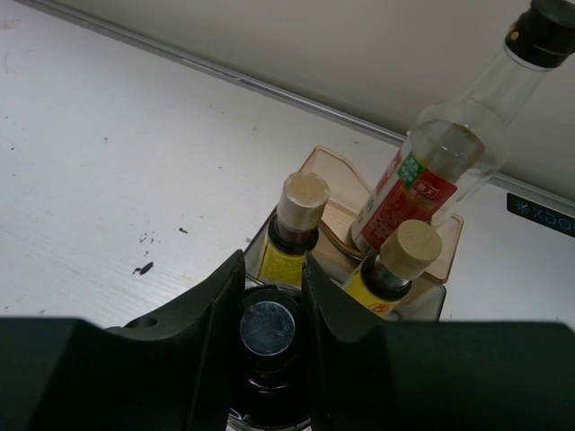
In terms of distance to the camera, between the surface at (123, 34) and the surface at (160, 235) the larger belongs to the surface at (123, 34).
Seen from the camera, the surface at (552, 289) lies at a depth of 15.2 inches.
Along the camera's viewing axis, the surface at (103, 223) is 13.5 inches out.
Looking through the camera, the surface at (167, 150) is about 16.0 inches away.
The picture puts the surface at (157, 261) at a depth of 13.1 inches.
